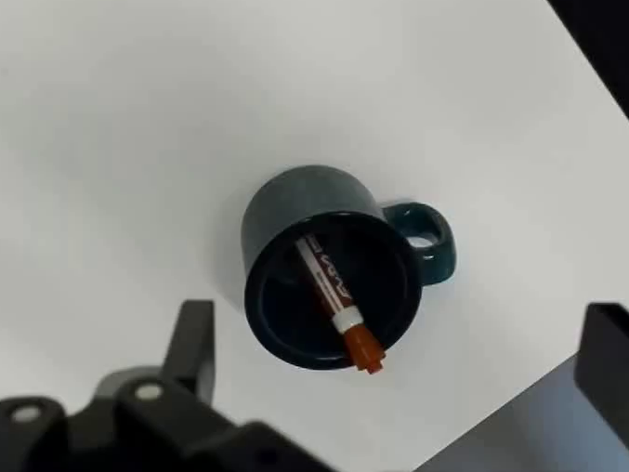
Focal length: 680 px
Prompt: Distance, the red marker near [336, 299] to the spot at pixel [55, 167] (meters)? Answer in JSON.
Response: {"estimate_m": 0.194}

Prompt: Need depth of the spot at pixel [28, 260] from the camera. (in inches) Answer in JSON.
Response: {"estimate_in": 17.5}

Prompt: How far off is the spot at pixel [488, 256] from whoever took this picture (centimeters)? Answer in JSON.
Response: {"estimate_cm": 49.8}

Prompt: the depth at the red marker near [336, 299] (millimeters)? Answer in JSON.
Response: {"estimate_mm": 400}

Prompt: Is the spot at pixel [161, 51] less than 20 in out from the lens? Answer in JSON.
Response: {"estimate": true}

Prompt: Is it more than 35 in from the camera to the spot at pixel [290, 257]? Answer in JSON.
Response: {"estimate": false}

